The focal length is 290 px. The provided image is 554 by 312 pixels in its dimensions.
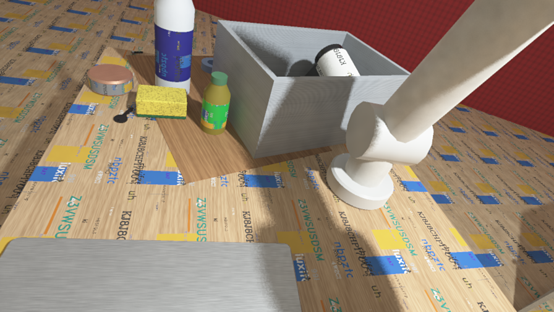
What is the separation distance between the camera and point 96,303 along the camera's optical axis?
12.62 inches

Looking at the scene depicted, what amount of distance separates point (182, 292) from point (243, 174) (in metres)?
0.237

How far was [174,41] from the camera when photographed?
0.589 metres

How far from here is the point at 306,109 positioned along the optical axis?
21.94 inches

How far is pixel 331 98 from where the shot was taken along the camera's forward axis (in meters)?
0.571

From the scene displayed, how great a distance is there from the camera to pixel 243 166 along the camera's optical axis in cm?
55.7

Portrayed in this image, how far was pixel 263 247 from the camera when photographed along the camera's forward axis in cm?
42.4

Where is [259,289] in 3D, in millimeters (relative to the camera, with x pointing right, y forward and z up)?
(-22, 376, -170)

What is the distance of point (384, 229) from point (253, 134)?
29.4 centimetres

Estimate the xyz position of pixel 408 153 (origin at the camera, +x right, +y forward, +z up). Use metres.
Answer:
(0.215, 0.482, 0.005)

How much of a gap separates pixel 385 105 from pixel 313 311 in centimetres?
31.9

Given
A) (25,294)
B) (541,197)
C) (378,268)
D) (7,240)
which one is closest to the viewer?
(25,294)

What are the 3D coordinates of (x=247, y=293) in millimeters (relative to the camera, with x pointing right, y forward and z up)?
(-38, 369, -171)

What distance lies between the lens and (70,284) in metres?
0.328

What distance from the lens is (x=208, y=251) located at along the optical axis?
1.308ft

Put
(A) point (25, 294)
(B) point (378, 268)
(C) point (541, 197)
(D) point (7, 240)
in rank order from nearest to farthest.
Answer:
(A) point (25, 294)
(D) point (7, 240)
(B) point (378, 268)
(C) point (541, 197)

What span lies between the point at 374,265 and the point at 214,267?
249 mm

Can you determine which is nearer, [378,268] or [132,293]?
[132,293]

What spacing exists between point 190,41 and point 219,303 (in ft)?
1.643

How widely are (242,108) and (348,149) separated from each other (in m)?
0.224

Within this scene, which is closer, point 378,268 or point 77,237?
point 77,237

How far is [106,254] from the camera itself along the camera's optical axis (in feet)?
1.186
